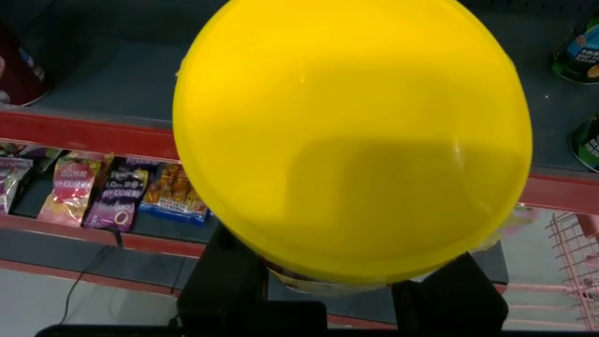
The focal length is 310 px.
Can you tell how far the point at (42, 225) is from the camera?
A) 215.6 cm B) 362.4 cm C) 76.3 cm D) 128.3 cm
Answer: C
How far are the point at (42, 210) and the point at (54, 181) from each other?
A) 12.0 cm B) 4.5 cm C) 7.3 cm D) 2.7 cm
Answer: C
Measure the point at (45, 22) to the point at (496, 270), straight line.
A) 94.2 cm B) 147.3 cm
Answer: A
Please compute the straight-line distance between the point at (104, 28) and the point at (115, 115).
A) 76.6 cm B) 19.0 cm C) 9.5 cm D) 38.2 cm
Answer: B
